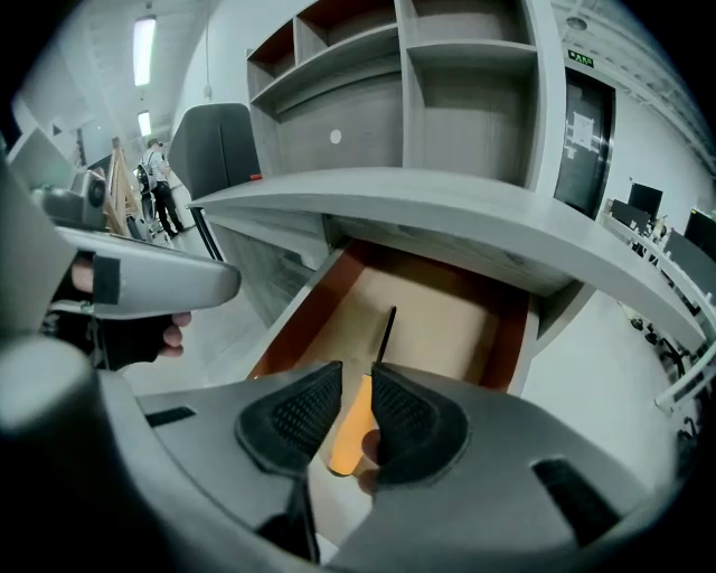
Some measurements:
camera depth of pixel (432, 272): 19.9cm.
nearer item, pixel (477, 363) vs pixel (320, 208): Pixel (320, 208).
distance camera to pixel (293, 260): 83.7cm.
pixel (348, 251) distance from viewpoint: 18.0cm.
